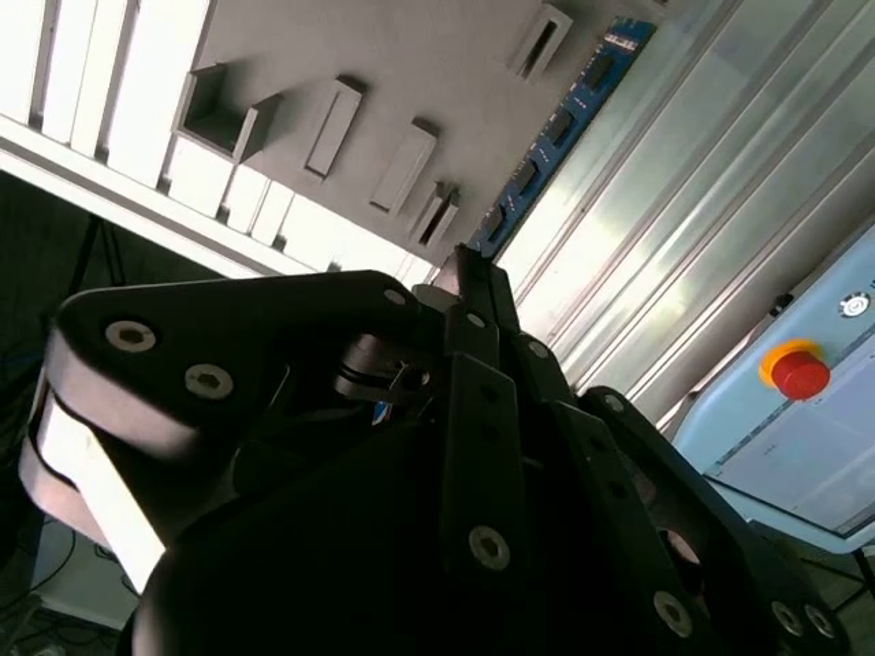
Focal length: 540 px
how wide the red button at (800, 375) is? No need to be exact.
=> 3 centimeters
